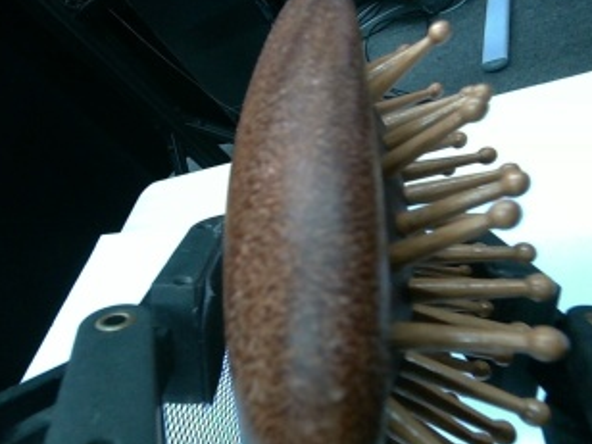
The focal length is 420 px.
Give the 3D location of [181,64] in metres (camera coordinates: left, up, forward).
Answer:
(0.391, 0.539, 1.424)

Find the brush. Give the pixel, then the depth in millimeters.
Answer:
(304, 250), 56 millimeters

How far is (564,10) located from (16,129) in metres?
1.57

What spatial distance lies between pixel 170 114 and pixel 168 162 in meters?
0.25

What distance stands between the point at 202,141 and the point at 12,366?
904 mm

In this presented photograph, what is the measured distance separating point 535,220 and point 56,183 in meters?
1.35

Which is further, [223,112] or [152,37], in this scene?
[223,112]

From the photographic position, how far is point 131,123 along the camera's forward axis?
149.3 centimetres

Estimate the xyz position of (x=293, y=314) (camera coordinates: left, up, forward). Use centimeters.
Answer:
(0.0, -1.2, 5.5)

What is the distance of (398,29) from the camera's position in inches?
62.61

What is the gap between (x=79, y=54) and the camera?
123.0 centimetres

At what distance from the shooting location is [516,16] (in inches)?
48.71

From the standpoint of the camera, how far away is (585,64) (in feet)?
3.31

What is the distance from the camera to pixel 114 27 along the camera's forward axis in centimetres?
126.5

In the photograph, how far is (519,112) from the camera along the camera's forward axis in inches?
12.15

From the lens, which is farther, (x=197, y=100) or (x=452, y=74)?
(x=197, y=100)

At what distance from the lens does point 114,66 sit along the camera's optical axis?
49.84 inches
